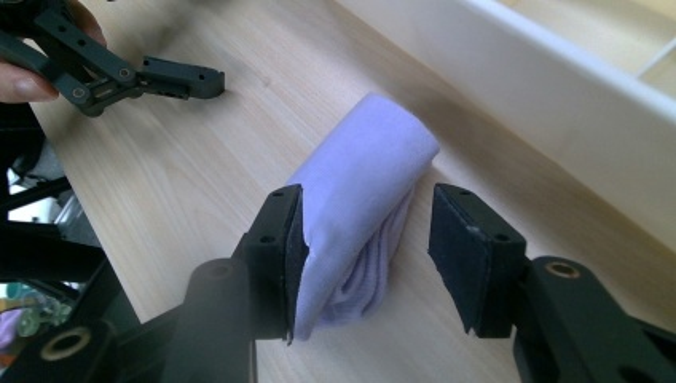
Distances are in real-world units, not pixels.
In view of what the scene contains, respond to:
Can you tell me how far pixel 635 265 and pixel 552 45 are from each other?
92 mm

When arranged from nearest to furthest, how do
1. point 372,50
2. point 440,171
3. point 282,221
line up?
point 282,221, point 440,171, point 372,50

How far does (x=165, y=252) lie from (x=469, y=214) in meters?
0.181

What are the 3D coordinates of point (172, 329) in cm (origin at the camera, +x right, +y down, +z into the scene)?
(-3.0, 2.5, 6.3)

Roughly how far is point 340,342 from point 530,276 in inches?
4.01

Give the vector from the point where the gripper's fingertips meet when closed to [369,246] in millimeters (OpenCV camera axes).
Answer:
(4, 15, 24)

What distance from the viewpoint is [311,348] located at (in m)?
0.153

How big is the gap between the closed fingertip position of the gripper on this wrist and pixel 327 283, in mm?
34

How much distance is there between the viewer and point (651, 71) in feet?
0.382

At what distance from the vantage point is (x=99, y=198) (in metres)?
0.235

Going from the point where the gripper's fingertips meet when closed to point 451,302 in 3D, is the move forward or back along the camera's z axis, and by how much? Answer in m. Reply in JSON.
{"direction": "forward", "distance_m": 0.020}

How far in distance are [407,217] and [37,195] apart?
60.18 inches

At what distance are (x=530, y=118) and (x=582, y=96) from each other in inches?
1.51

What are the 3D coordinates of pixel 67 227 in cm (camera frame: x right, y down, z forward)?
(-100.5, 13.5, 128.2)

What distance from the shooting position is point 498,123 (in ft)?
0.447

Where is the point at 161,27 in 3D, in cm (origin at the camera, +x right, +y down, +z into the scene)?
(-12.2, -11.4, 24.0)

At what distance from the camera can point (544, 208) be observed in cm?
12.5

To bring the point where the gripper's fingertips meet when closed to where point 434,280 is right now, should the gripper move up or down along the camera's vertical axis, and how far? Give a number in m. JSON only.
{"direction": "down", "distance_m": 0.028}

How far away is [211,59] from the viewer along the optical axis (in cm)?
21.3

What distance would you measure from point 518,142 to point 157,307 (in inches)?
7.94

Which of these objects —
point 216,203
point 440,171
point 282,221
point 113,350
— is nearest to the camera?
point 113,350

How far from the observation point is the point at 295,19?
0.189 metres

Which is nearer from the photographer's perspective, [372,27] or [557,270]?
[557,270]

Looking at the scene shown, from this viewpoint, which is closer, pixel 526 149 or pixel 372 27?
pixel 526 149

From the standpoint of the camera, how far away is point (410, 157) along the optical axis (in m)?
0.124

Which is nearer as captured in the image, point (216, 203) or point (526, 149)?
point (526, 149)

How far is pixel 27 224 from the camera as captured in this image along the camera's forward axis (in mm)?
1375
